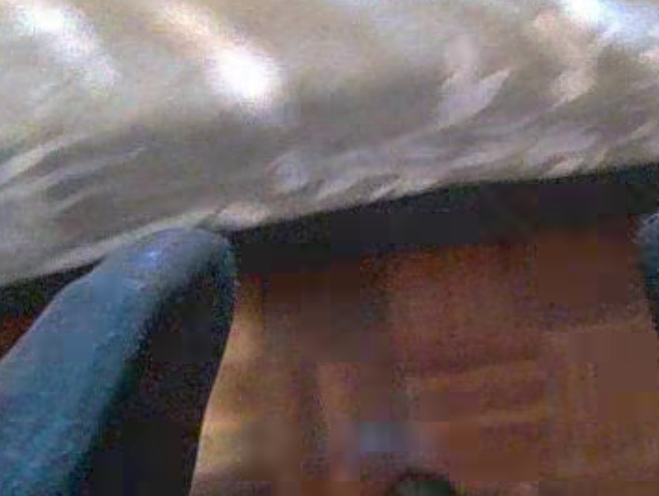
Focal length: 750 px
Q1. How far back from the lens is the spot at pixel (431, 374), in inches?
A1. 27.9

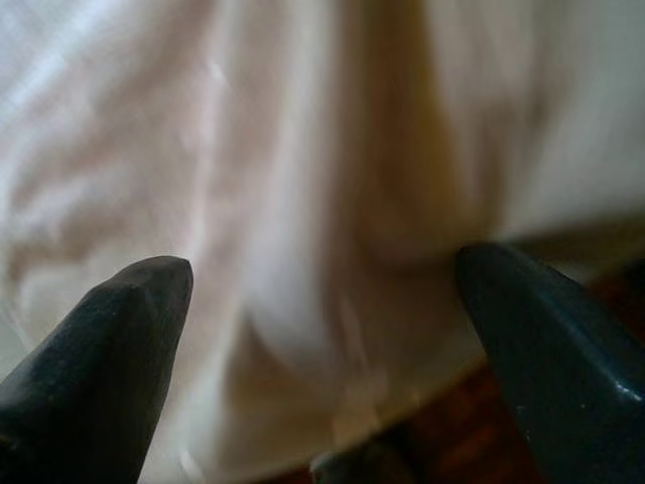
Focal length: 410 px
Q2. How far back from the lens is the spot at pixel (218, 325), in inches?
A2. 4.5

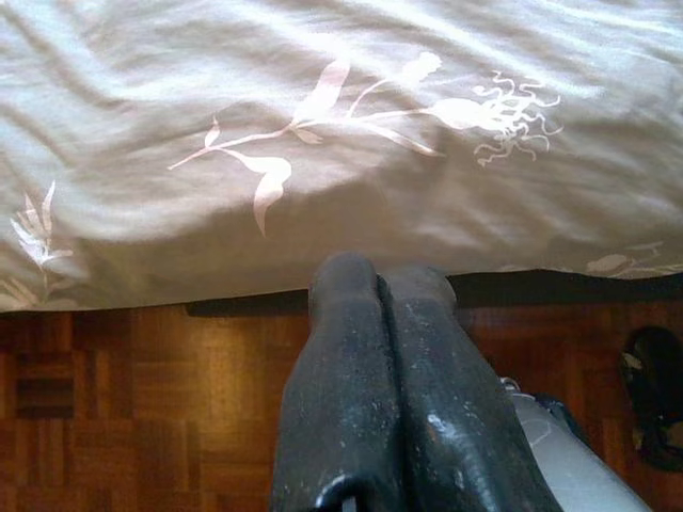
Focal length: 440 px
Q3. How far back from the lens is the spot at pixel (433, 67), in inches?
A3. 10.6

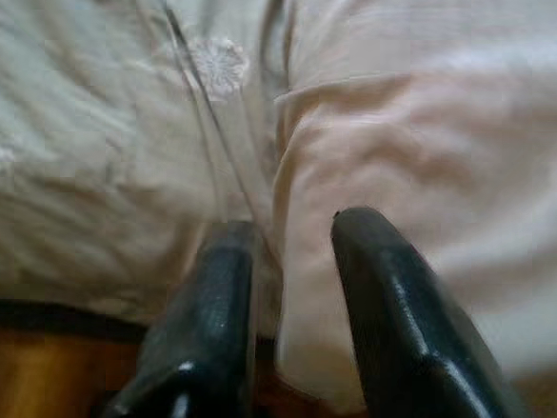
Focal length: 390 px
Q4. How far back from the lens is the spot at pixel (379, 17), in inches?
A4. 9.1

